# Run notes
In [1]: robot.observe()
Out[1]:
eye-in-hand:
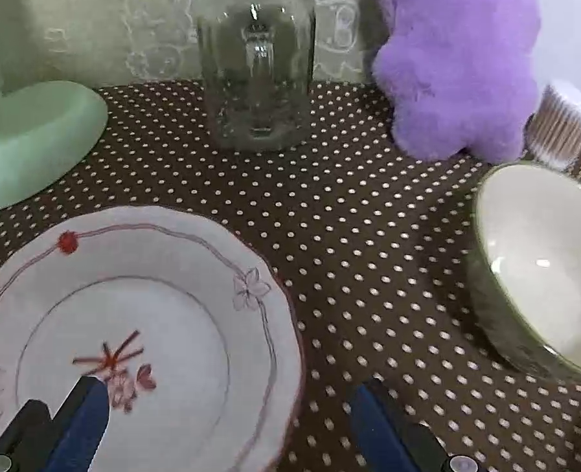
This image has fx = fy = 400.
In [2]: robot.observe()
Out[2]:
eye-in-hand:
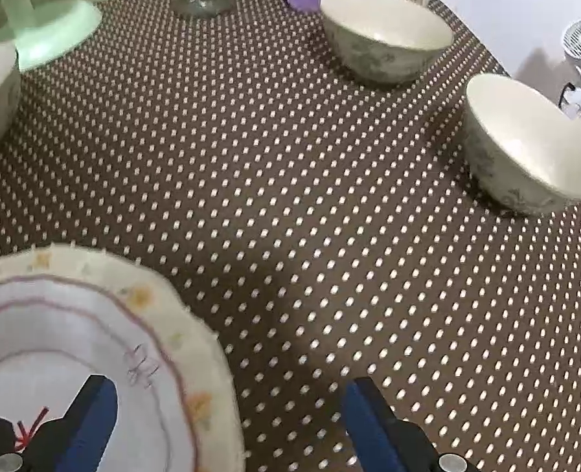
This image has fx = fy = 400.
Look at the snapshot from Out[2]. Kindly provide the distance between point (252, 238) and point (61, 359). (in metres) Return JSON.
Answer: {"estimate_m": 0.136}
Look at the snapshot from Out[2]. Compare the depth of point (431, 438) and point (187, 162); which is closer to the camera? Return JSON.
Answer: {"estimate": "point (431, 438)"}
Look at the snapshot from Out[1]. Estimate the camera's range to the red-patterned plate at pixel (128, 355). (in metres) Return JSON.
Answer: {"estimate_m": 0.177}
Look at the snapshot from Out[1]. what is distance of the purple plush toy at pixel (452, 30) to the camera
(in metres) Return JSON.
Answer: {"estimate_m": 0.226}
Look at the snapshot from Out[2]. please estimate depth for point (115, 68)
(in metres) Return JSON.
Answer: {"estimate_m": 0.349}
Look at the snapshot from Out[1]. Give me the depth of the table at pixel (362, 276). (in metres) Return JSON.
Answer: {"estimate_m": 0.222}
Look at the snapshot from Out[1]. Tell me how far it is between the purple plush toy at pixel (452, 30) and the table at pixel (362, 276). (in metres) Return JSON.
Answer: {"estimate_m": 0.174}
